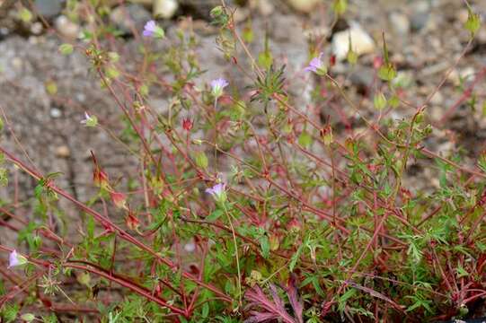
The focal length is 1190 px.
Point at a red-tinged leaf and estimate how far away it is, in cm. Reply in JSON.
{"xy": [375, 295], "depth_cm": 58.7}
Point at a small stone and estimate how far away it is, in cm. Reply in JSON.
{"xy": [357, 42], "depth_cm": 95.9}
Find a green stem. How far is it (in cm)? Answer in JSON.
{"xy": [236, 253], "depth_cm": 58.6}
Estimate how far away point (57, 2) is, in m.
0.951
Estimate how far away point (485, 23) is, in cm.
96.3
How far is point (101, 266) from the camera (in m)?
0.635
